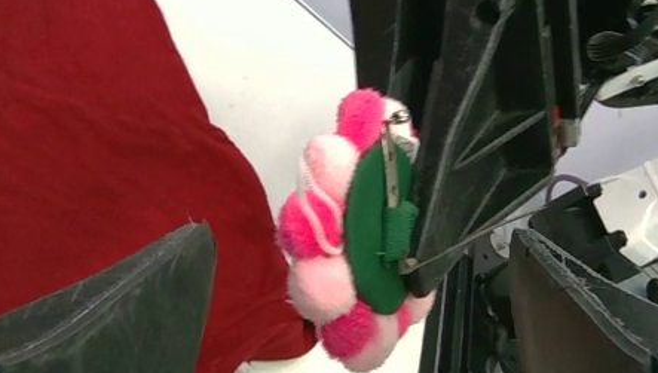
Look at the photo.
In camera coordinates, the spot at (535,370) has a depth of 121 mm.
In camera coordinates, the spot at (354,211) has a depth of 147 mm.
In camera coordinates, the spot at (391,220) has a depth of 158 mm.
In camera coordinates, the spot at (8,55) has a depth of 417 mm.
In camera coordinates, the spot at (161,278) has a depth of 118 mm.
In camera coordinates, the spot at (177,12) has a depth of 556 mm.
